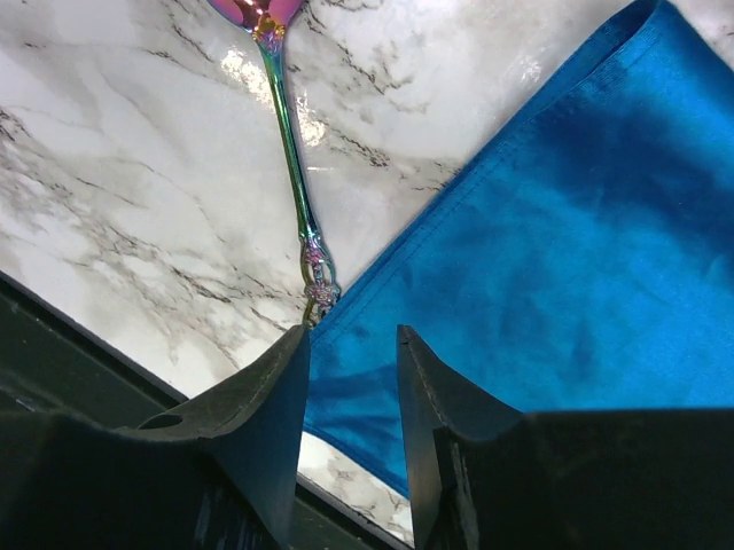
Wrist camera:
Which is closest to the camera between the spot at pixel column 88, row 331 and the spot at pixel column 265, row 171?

The spot at pixel column 265, row 171

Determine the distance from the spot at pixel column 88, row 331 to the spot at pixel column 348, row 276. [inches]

5.8 in

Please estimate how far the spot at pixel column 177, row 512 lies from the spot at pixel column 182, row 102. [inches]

6.4 in

